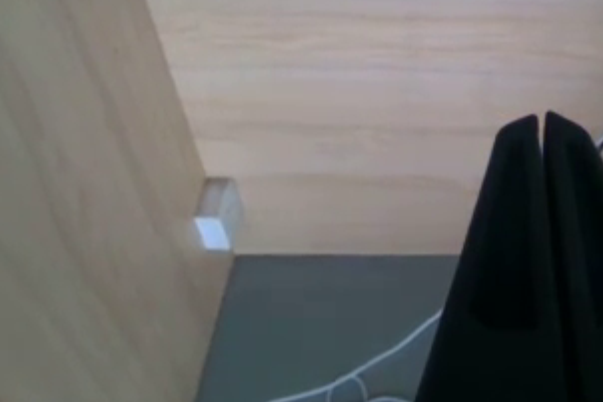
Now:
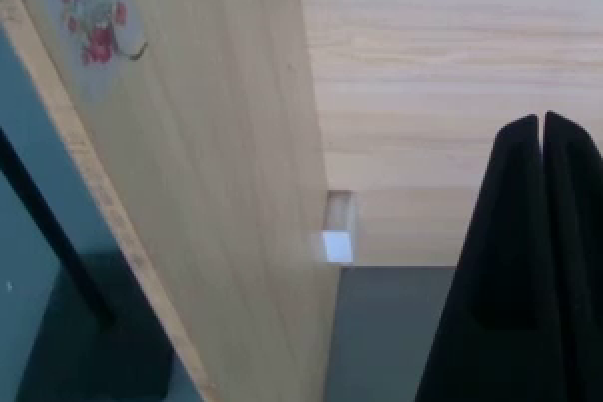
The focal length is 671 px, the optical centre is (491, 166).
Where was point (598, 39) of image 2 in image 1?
[446, 23]
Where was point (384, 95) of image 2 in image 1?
[242, 80]
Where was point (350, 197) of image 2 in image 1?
[227, 183]
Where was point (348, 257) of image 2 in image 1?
[224, 243]
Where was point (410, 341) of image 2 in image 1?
[294, 327]
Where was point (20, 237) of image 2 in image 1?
out of view
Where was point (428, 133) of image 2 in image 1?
[295, 119]
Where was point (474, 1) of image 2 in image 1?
out of view
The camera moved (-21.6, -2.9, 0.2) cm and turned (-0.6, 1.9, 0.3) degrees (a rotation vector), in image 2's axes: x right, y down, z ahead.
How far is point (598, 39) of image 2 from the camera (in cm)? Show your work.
Same point in image 1: (446, 23)
Lens distortion: small
Without the rotation = (446, 23) rotated by (0.6, -1.9, -0.3) degrees = (423, 16)
Disparity in x = 423 − 598 = -175 px
Pixels from centre = 423 − 491 = -68 px
Depth = (focal length × move right − pixels from centre × move ahead) / disparity = (671 × (-21.6) − (-68) × 0.2) / (-175) = (-14493.6 − (-13.6)) / (-175) = -14480 / (-175) = 82.7 cm
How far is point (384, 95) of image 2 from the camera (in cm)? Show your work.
Same point in image 1: (242, 80)
Lens distortion: small
Without the rotation = (242, 80) rotated by (0.6, -1.9, -0.3) degrees = (216, 73)
Disparity in x = 216 − 384 = -168 px
Pixels from centre = 216 − 491 = -275 px
Depth = (focal length × move right − pixels from centre × move ahead) / disparity = (671 × (-21.6) − (-275) × 0.2) / (-168) = (-14493.6 − (-55)) / (-168) = -14438.6 / (-168) = 85.9 cm
